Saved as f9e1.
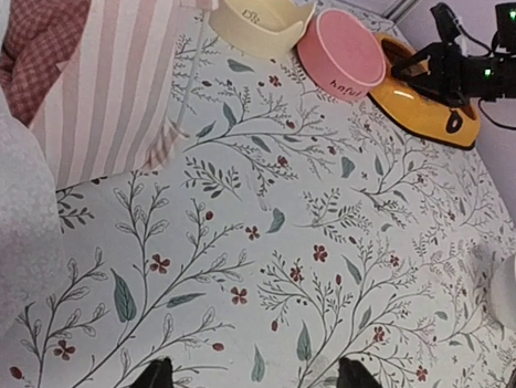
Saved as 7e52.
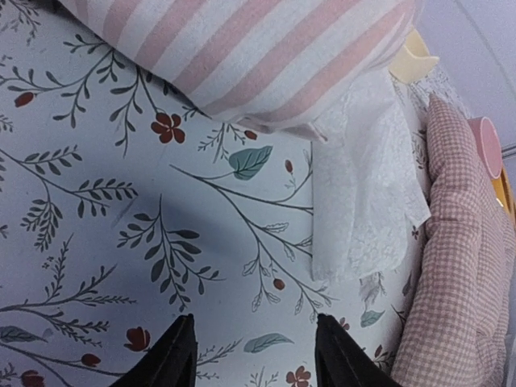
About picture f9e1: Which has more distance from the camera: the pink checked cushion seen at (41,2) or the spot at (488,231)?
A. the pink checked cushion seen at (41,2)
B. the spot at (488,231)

B

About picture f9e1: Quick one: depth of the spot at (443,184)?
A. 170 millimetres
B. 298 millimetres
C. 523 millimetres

C

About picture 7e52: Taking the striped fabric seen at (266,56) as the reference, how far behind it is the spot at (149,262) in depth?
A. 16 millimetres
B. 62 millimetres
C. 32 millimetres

C

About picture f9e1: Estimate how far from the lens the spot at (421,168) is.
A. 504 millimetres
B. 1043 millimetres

A

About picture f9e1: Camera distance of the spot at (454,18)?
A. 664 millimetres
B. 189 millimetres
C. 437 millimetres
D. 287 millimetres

C

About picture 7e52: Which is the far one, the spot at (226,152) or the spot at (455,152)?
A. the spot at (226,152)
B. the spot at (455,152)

B

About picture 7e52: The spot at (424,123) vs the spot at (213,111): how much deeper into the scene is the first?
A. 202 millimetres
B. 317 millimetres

A

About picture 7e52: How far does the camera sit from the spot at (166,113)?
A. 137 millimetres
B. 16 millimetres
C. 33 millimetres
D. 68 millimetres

A

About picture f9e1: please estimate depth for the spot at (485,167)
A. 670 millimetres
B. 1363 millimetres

A

